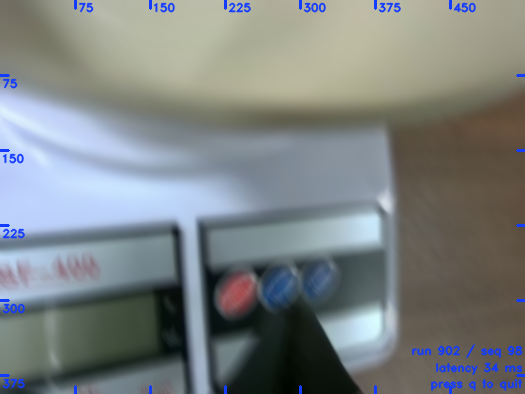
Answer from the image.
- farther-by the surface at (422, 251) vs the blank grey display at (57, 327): 6 cm
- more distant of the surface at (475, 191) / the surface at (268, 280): the surface at (475, 191)
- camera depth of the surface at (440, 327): 16 cm
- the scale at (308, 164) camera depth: 12 cm
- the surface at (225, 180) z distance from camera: 11 cm
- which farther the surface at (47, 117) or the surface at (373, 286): the surface at (373, 286)
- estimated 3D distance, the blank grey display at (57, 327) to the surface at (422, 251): 14 cm
